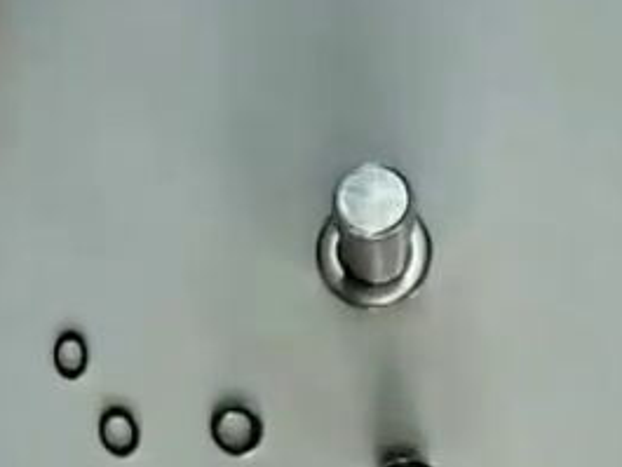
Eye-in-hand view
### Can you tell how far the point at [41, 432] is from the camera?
17.2 cm

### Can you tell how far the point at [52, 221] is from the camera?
19.6 cm

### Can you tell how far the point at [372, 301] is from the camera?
15.1 cm

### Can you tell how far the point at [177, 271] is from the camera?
18.1 cm

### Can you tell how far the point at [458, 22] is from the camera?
19.6 cm

